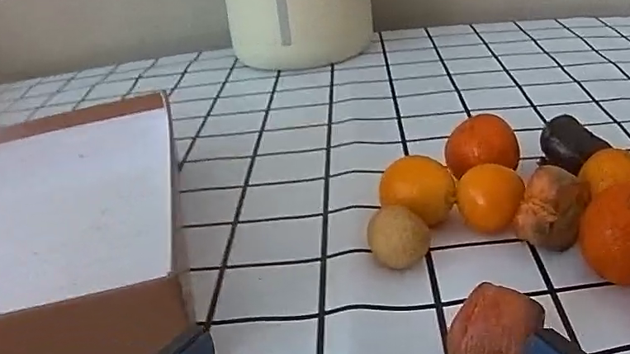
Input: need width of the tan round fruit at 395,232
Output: Approximately 2.6 cm.
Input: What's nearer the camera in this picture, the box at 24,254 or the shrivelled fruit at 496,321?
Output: The shrivelled fruit.
